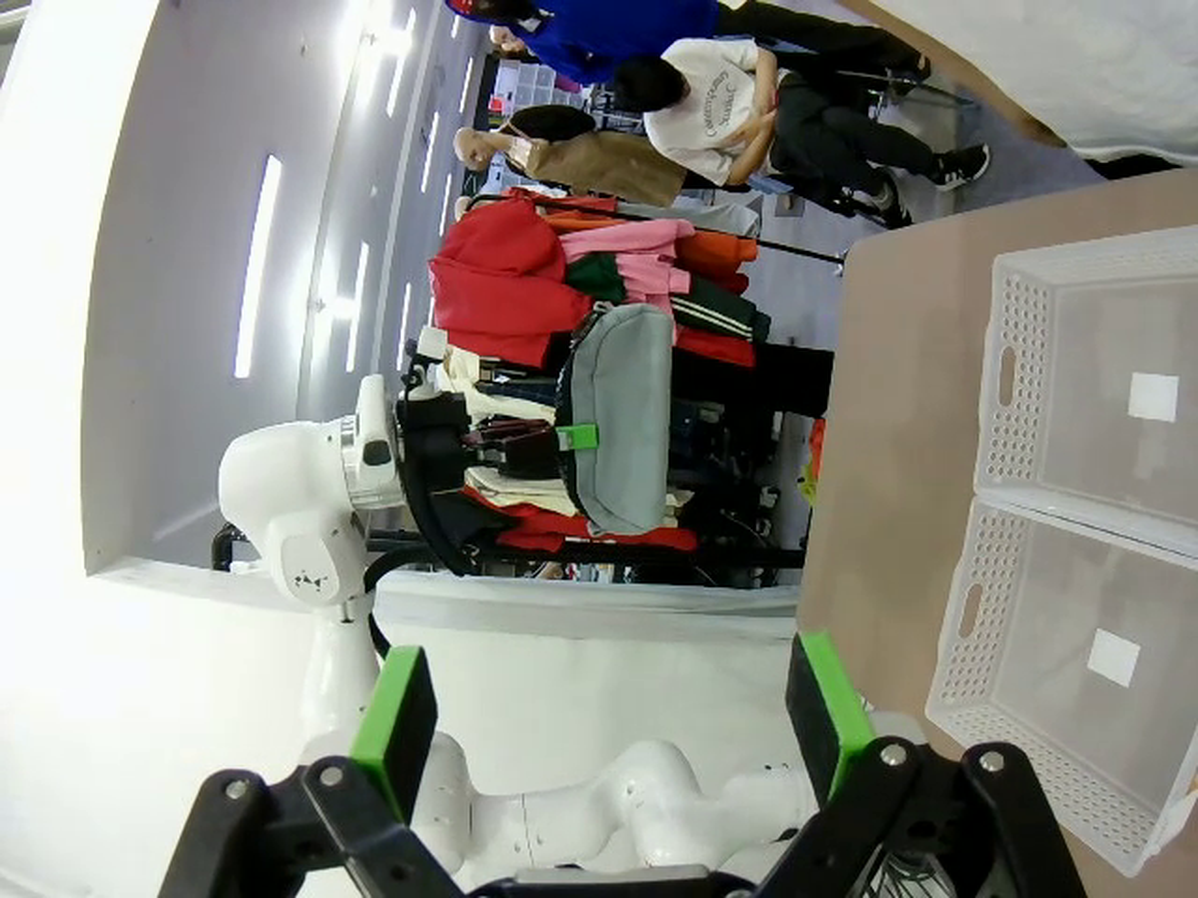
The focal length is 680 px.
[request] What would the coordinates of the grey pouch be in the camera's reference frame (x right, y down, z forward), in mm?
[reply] (11, -67, 619)
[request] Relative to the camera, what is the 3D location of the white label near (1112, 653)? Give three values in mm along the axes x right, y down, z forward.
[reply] (410, 154, 420)
